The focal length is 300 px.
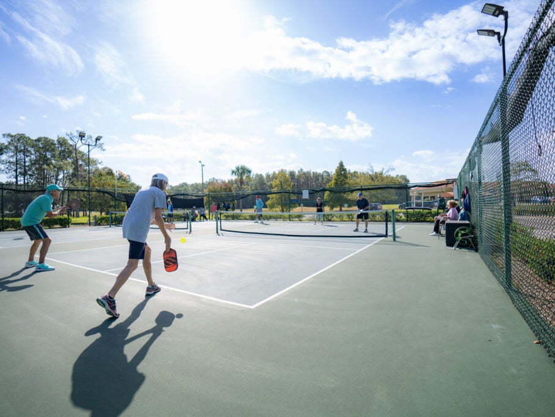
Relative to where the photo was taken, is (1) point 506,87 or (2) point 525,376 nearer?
(2) point 525,376

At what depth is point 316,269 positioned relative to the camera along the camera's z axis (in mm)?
6242

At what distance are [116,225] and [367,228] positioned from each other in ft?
59.0

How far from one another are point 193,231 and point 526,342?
14.2 meters

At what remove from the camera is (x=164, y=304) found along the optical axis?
13.5ft

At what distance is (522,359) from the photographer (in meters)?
2.65

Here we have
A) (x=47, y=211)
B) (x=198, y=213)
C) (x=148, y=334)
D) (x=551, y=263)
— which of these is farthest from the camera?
(x=198, y=213)

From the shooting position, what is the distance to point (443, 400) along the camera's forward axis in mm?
2103

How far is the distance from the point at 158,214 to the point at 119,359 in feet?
6.25

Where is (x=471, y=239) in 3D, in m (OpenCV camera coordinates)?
(5.54, 0.88, 8.80)

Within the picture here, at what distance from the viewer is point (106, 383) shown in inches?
89.3

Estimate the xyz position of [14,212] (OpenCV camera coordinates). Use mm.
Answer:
(-18091, 277, 19695)

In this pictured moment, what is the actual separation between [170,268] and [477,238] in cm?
813

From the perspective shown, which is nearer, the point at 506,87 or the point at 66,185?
the point at 506,87

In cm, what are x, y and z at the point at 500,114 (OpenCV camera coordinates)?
(330, -140, 459)

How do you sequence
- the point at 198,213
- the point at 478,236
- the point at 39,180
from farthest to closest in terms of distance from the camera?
the point at 39,180 → the point at 198,213 → the point at 478,236

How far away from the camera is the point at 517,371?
2.48 metres

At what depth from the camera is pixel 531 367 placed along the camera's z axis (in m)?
2.53

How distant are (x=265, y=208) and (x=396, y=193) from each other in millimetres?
24331

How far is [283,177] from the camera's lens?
46245 millimetres

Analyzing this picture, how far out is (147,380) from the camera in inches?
90.7

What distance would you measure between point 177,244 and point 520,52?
986 cm

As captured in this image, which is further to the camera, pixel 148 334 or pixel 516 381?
pixel 148 334
